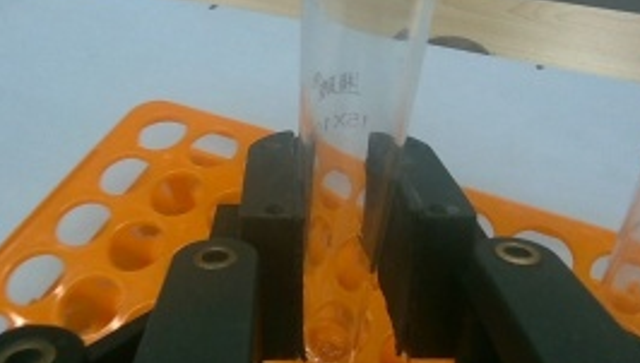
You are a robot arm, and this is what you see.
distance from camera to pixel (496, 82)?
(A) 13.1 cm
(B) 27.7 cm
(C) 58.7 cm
(B) 27.7 cm

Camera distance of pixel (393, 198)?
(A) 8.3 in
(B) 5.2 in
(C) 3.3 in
(C) 3.3 in

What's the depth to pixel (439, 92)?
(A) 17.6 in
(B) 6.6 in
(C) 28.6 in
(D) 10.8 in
(D) 10.8 in

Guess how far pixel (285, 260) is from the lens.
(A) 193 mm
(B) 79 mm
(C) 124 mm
(B) 79 mm

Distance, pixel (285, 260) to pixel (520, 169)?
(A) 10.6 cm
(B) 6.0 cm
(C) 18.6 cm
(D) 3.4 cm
(C) 18.6 cm

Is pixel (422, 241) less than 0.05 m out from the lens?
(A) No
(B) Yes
(A) No

